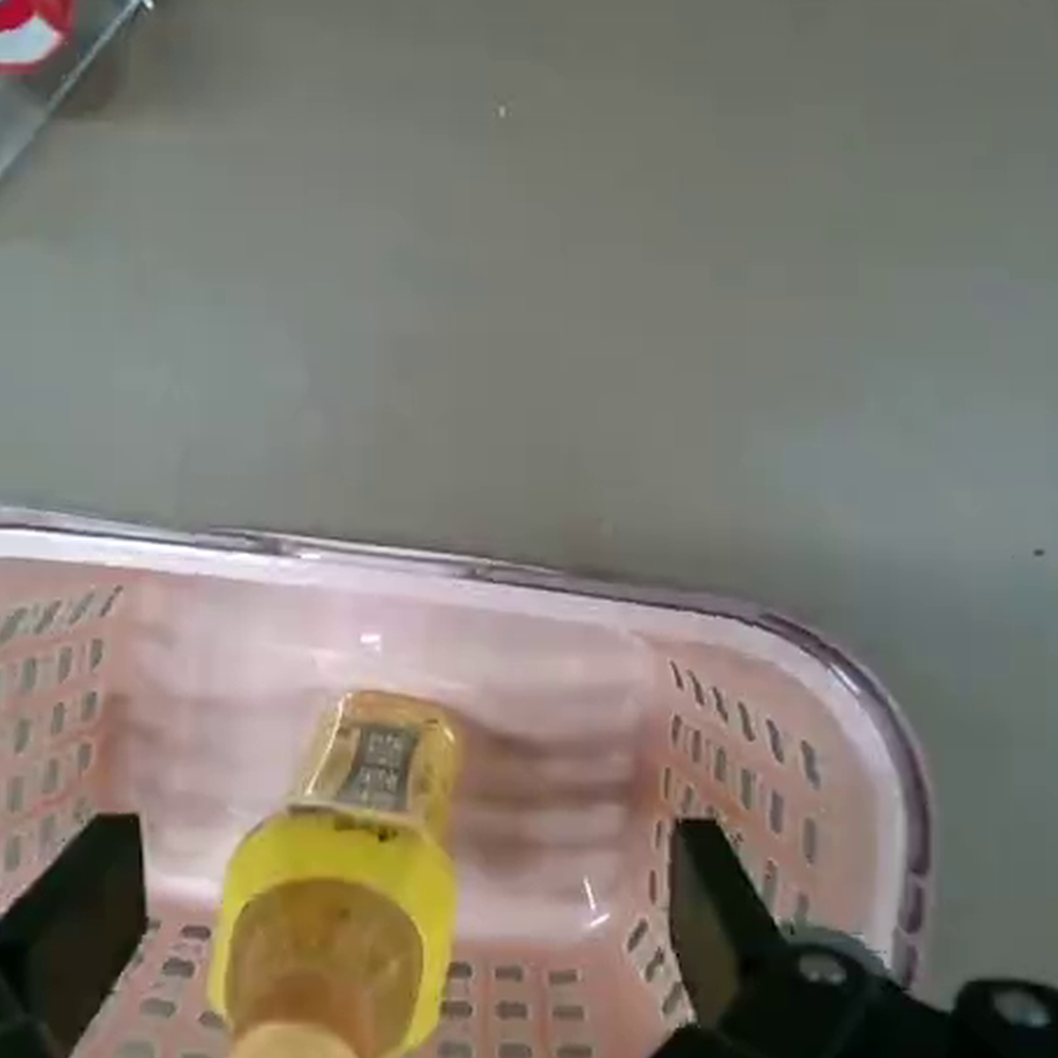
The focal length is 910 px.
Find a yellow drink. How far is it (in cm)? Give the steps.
Location: (345, 870)
Edge pixels: (223, 883), (453, 893)
Size in pixels = √((453 − 223)² + (893 − 883)²) = 230 px
True size ≈ 5.8 cm
Distance = focal length × true size / size in pixels = 910 × 5.8 / 230 = 22.9 cm
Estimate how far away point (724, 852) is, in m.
0.125
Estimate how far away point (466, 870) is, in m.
0.397
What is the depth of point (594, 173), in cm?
38.7
